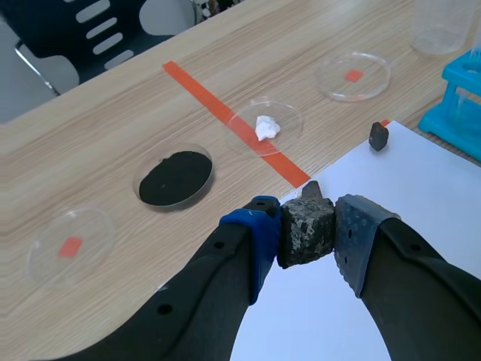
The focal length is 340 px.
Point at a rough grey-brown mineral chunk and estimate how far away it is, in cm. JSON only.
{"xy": [304, 226], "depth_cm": 13.7}
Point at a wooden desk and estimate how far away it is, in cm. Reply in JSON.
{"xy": [112, 112], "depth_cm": 45.9}
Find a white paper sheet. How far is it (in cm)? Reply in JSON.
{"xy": [411, 215], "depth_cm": 30.0}
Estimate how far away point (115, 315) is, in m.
0.288
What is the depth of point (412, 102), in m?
0.386
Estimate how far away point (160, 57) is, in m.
0.524
